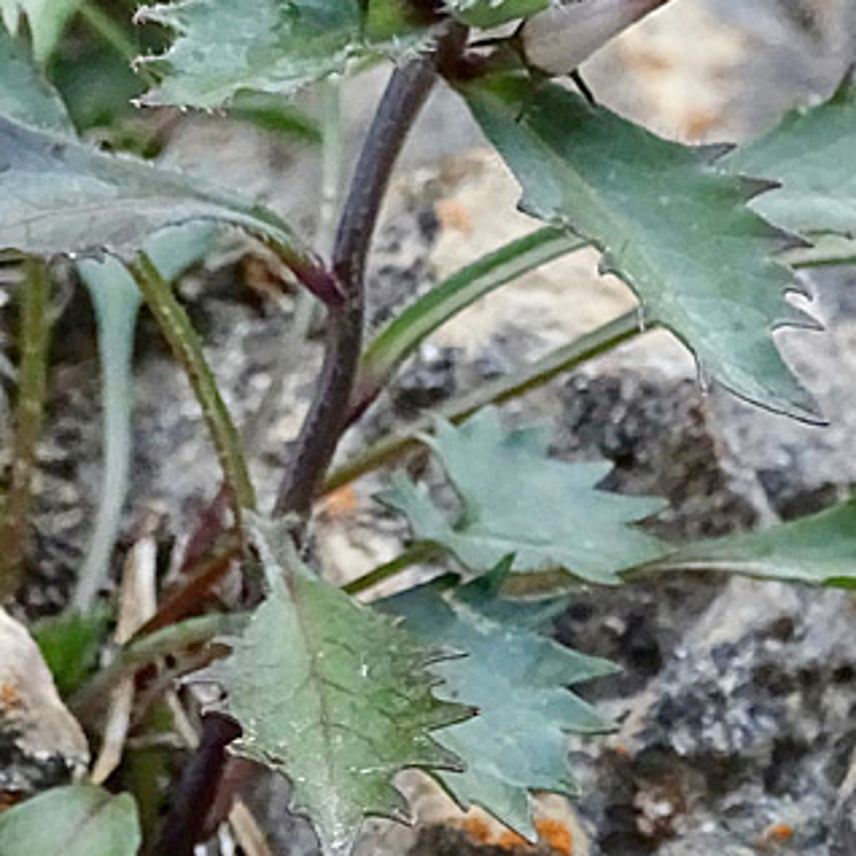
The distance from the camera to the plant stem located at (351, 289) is 189 mm.
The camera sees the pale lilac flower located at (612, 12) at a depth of 171 mm.
